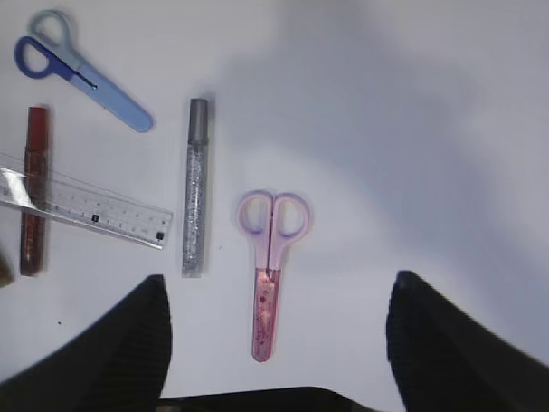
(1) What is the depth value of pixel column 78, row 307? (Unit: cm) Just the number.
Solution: 35.5
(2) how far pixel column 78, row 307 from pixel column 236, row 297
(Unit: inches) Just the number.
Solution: 5.1
